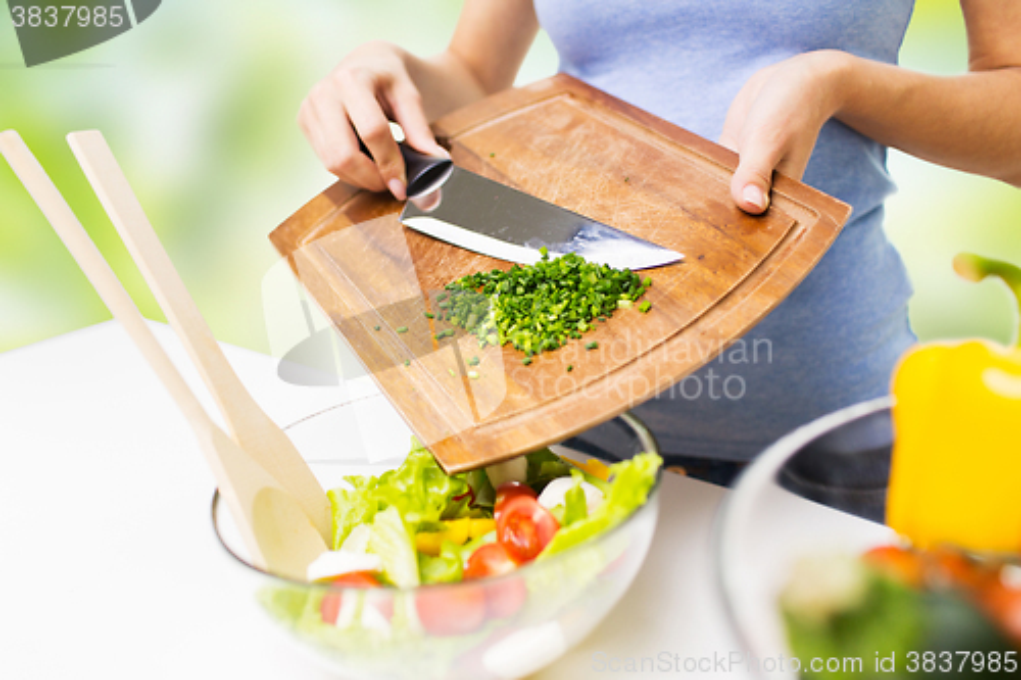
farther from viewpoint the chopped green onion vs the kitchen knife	The kitchen knife.
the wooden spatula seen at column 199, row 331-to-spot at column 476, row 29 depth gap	45 cm.
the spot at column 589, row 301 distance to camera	59 cm.
